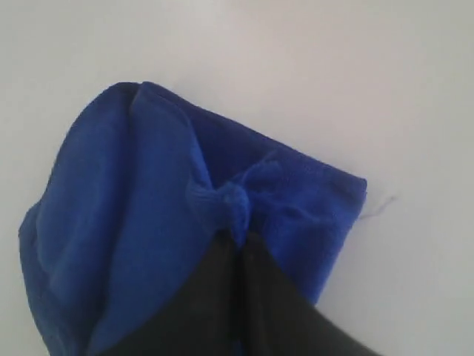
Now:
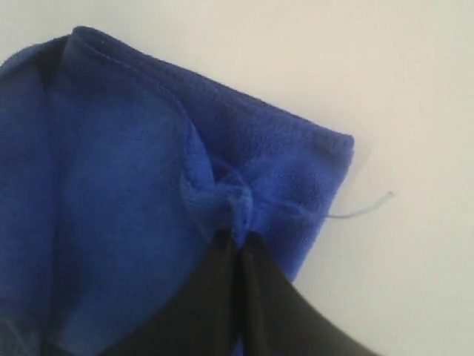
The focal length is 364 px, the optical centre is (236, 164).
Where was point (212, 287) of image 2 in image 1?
on the gripper
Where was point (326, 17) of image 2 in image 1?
[370, 95]
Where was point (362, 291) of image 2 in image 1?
[395, 313]
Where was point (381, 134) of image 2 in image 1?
[412, 189]
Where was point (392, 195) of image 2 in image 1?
[421, 237]
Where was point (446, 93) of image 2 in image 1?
[464, 161]
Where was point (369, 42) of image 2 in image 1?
[404, 117]
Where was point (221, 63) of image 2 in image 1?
[284, 123]
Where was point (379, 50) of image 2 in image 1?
[412, 124]
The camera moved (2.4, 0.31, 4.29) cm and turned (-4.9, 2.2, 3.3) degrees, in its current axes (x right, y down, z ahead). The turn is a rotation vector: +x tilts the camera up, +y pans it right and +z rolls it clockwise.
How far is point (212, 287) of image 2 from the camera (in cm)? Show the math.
Match in image 1: it moves with the camera, so can't triangulate
Depth ≈ 8.2 cm
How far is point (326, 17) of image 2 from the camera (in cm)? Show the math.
Match in image 1: (370, 95)
Lens distortion: small
With the camera's turn undone = (370, 95) rotated by (4.9, -2.2, -3.3) degrees = (352, 56)
Parallax in y = 56 − 17 = 39 px
Pixels from centre = 56 − 164 = -108 px
Depth = (focal length × move down − pixels from centre × move ahead) / parallax = (364 × 0.31 − (-108) × 4.29) / 39 = (112.84 − (-463.32)) / 39 = 576.16 / 39 = 14.8 cm
